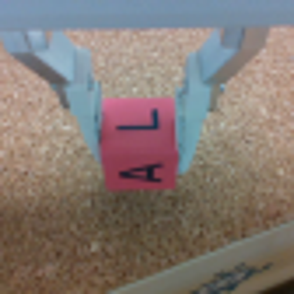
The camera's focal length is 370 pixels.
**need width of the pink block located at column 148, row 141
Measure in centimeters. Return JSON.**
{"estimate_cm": 3.4}

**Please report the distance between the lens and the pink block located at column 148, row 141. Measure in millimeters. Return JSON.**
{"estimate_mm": 169}

